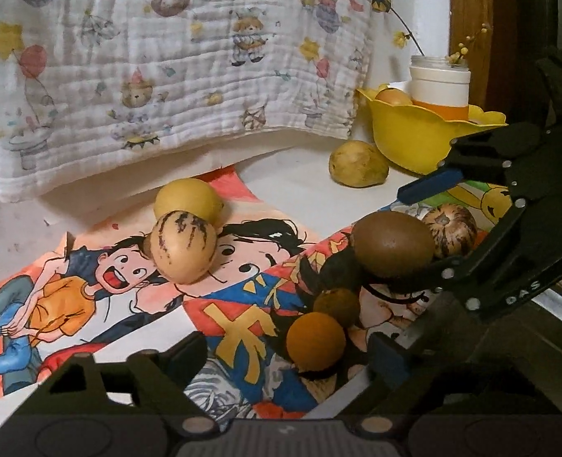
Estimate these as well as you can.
Query: Which object, point column 150, row 64 or point column 535, row 357, has more distance to the camera?
Result: point column 150, row 64
Query: Answer this for the image: point column 150, row 66 closer to the camera than point column 312, row 26? Answer yes or no.
Result: yes
Query: What's the camera's distance to point column 306, row 317 in centimetres? Digits only.
Result: 16.3
Query: If I'm looking through this camera, how far away is point column 543, row 213 in centimetres? Digits only.
Result: 12.2
Query: the depth at point column 234, row 265 in centimetres? Digits only.
Result: 24.7
